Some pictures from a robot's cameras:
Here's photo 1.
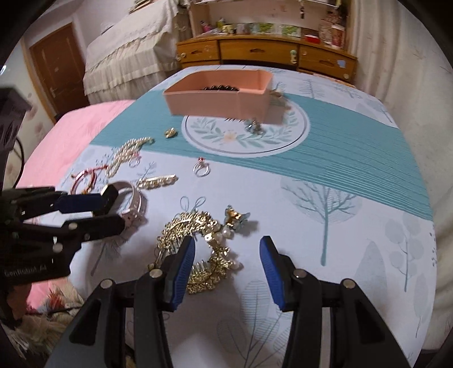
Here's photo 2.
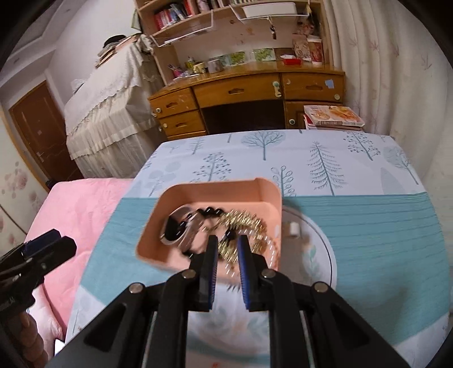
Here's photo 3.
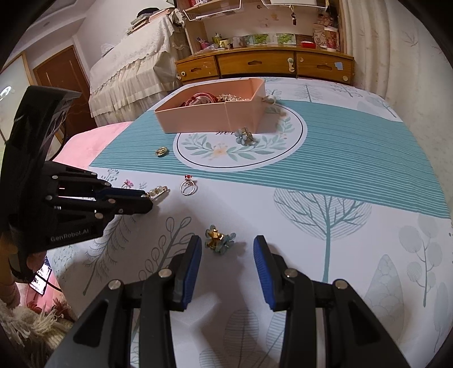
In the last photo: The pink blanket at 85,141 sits 88.0 cm from the camera.
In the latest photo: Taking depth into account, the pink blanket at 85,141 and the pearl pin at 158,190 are 122.3 cm apart.
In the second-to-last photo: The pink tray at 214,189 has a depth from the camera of 25.1 cm.
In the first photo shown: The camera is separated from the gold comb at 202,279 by 12.6 cm.
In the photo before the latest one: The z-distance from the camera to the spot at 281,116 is 98.8 cm.
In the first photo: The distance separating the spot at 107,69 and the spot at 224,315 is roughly 200.5 cm.
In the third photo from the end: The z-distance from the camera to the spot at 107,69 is 104.8 cm.
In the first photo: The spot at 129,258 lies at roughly 14.4 cm from the camera.
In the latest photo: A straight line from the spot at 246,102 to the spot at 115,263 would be 23.5 cm long.
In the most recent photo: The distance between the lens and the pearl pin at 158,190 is 18.8 cm.
